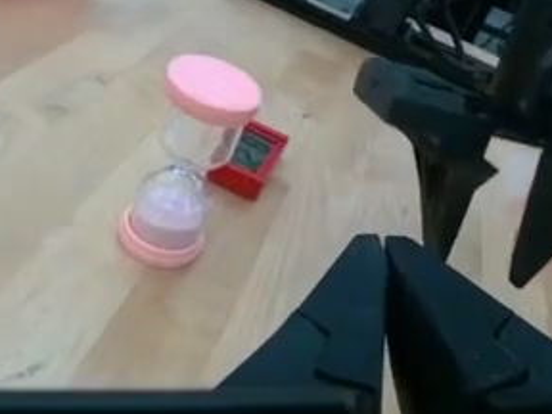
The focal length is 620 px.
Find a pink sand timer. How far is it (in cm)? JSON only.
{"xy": [213, 92], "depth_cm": 26.8}
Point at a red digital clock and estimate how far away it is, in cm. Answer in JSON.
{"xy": [244, 173], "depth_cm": 37.3}
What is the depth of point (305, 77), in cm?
54.4
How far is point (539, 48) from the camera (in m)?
0.276
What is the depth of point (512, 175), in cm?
54.6
